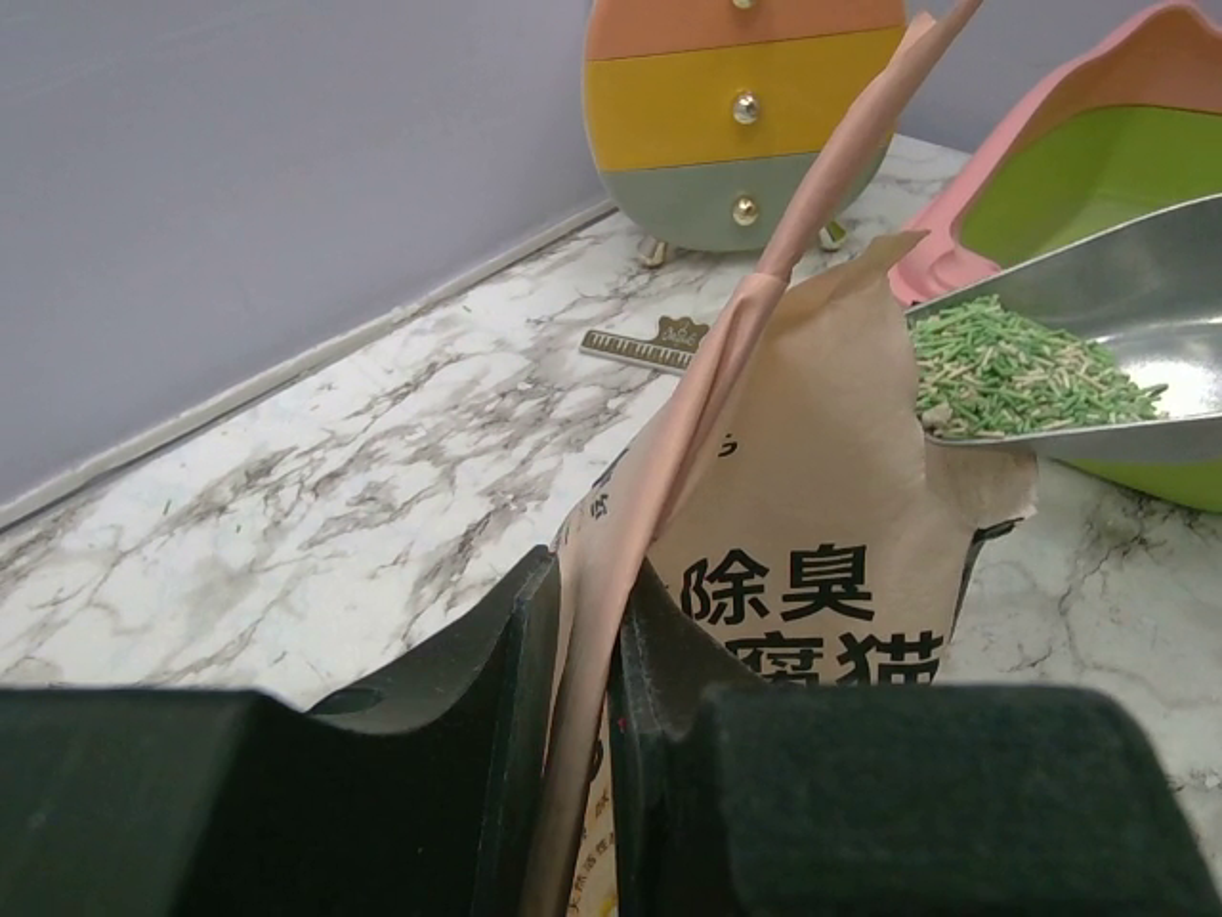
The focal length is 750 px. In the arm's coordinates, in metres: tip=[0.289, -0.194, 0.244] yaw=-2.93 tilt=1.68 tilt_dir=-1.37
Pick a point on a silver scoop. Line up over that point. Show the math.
Silver scoop: pixel (1135, 287)
Where the gripper would land: (581, 561)
Error right in the picture: about 0.166 m
Error up in the picture: about 0.106 m
Picture right, in the arm's axes = (cos(yaw), sin(yaw)) = (cos(-2.93), sin(-2.93)) = (-0.978, -0.210)
Picture up, in the arm's axes = (-sin(yaw), cos(yaw)) = (0.210, -0.978)
Move = error right * picture right + error up * picture up = 0.166 * (-0.978, -0.210) + 0.106 * (0.210, -0.978) = (-0.140, -0.139) m
Target = tip + move = (0.289, -0.194) + (-0.140, -0.139) = (0.149, -0.333) m
Distance to move = sqrt((-0.140)^2 + (-0.139)^2) = 0.197 m
Lined up already (within 0.02 m)? 0.197 >= 0.02, so no
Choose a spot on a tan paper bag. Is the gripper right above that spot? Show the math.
Tan paper bag: pixel (791, 505)
Where the gripper would land: (581, 561)
Error right in the picture: about 0.045 m
Error up in the picture: about 0.021 m
Picture right, in the arm's axes = (cos(yaw), sin(yaw)) = (cos(-2.93), sin(-2.93)) = (-0.978, -0.210)
Picture up, in the arm's axes = (-sin(yaw), cos(yaw)) = (0.210, -0.978)
Move = error right * picture right + error up * picture up = 0.045 * (-0.978, -0.210) + 0.021 * (0.210, -0.978) = (-0.040, -0.030) m
Target = tip + move = (0.289, -0.194) + (-0.040, -0.030) = (0.249, -0.224) m
Distance to move = sqrt((-0.040)^2 + (-0.030)^2) = 0.050 m
Lined up (within 0.02 m)? 0.050 >= 0.02, so no
